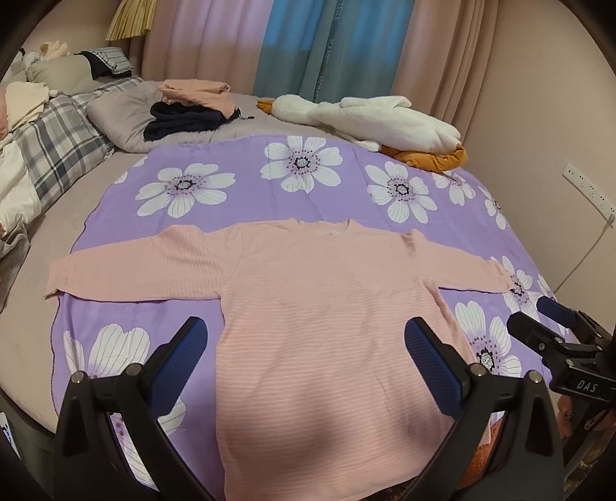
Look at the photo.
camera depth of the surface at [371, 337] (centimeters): 30
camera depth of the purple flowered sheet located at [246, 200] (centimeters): 49
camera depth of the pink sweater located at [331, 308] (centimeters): 32
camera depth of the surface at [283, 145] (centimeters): 64
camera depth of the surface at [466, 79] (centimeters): 106
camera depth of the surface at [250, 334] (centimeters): 27
